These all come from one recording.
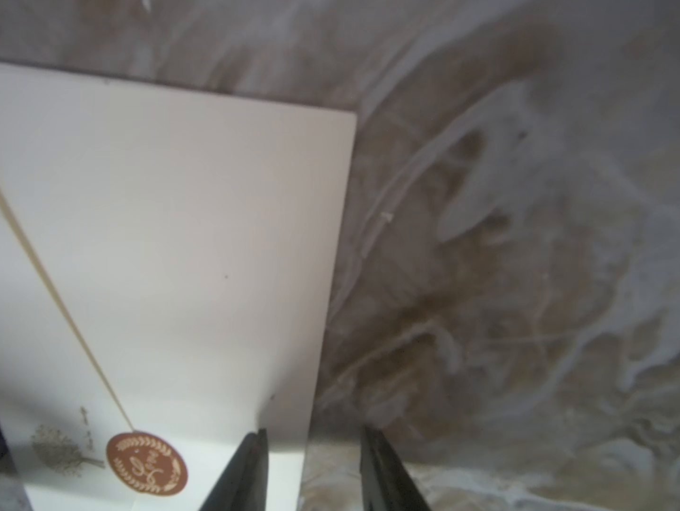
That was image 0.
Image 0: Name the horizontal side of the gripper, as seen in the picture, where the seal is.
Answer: left
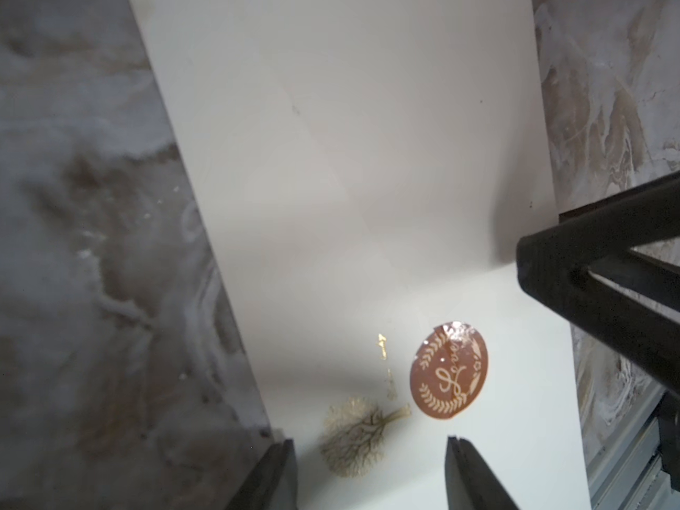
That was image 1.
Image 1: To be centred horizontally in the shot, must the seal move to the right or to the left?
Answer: left
